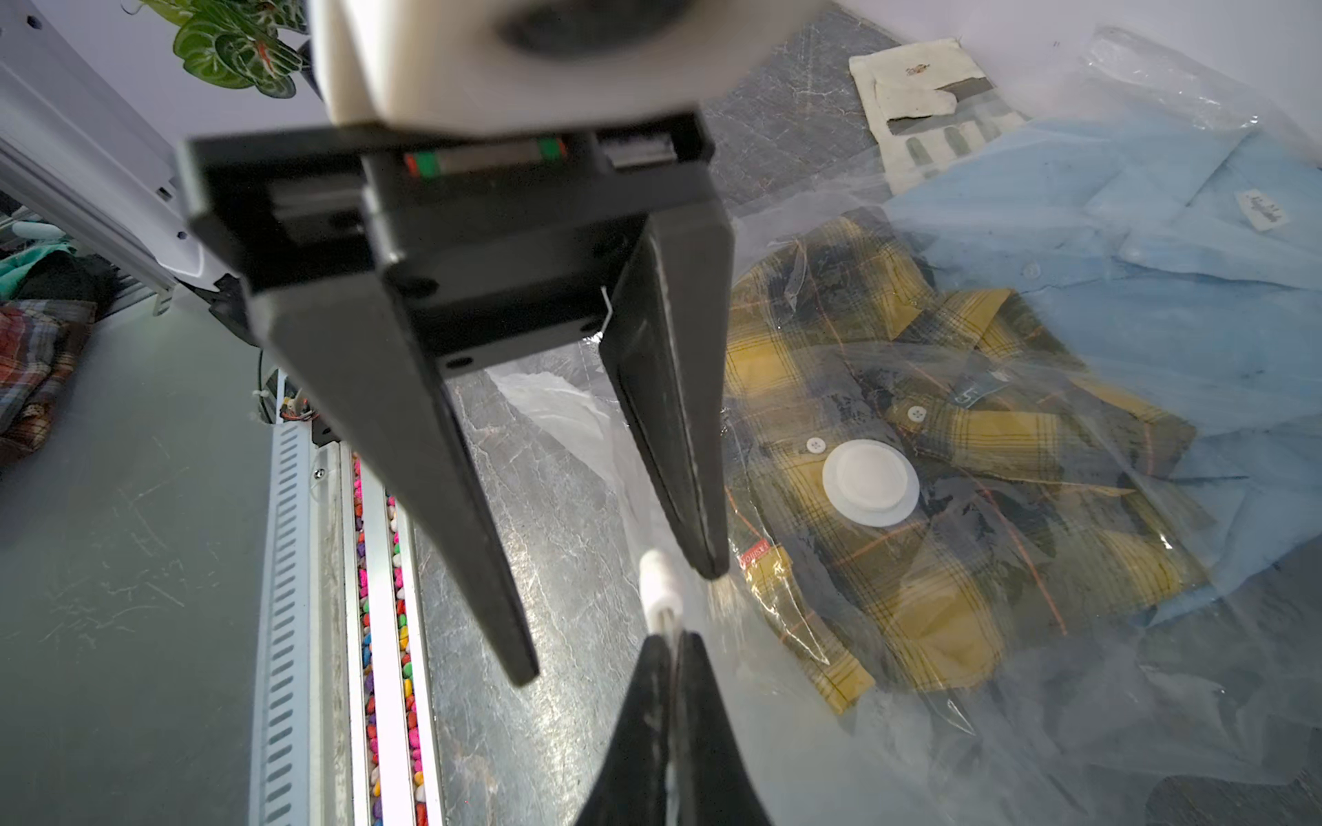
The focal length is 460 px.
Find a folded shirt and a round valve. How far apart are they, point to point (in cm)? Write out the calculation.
Folded shirt: pixel (929, 401), depth ≈ 32.7 cm
Round valve: pixel (869, 482), depth ≈ 30.8 cm
Difference across the image ≈ 7.1 cm
Depth difference = 32.7 - 30.8 = 1.9 cm
Total distance = sqrt(difference across the image^2 + depth difference^2) = sqrt(7.1^2 + 1.9^2) = 7.3 cm
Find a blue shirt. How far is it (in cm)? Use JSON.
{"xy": [1145, 251], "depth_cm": 31.6}
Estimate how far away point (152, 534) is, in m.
0.453
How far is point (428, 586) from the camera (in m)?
0.366
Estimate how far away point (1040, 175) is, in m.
0.375
